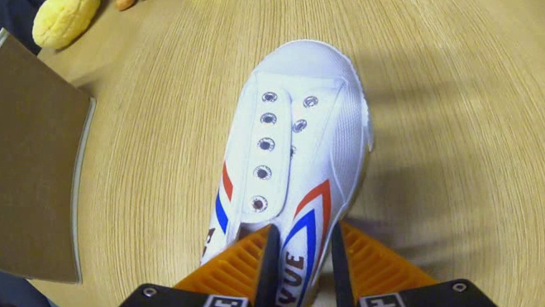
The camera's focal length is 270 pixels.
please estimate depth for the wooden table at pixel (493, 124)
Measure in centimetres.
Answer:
It's about 16.1 centimeters away.
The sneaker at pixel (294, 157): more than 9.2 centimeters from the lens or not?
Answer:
Yes.
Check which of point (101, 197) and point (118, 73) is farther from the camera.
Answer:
My answer is point (118, 73).
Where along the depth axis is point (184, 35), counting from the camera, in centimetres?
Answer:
Point (184, 35) sits about 29.1 centimeters away.
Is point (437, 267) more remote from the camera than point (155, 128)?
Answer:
No.
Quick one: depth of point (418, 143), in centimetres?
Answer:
Somewhere near 17.7 centimeters.
